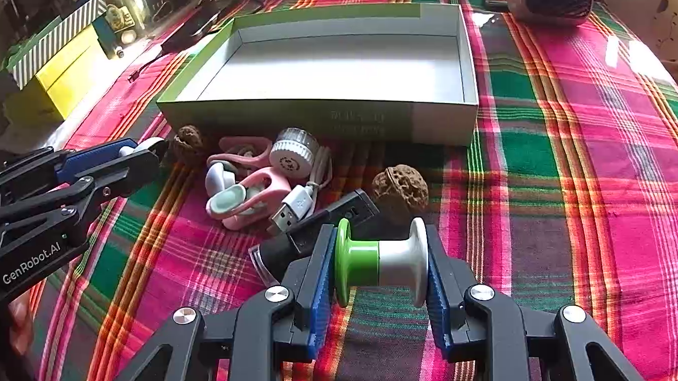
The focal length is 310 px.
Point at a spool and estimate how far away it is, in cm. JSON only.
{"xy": [361, 263], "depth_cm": 9.8}
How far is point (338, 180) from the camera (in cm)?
18.5
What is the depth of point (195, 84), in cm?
25.0
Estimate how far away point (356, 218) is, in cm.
14.6
